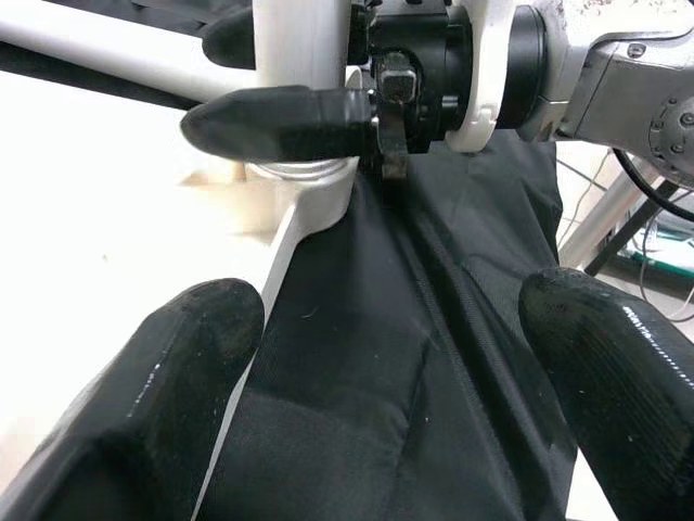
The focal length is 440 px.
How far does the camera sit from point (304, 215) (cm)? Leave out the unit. 21.3
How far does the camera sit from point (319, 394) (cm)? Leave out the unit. 17.5
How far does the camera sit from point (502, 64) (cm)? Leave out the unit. 14.9
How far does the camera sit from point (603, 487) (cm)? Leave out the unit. 7.3
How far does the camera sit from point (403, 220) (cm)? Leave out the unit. 24.5
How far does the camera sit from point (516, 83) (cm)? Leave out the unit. 16.2
